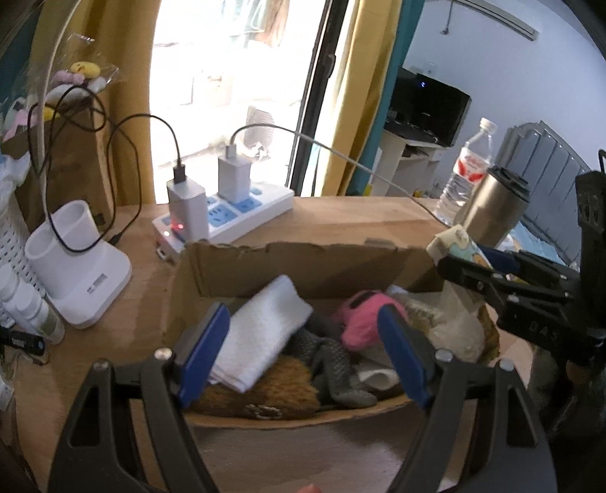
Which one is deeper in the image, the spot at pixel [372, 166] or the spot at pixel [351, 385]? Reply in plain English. It's the spot at pixel [372, 166].
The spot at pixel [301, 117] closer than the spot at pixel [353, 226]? No.
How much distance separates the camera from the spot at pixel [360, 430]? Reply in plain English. Roughly 5.7 inches.
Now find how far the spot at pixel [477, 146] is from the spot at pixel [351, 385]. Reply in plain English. That's roughly 16.2 inches.
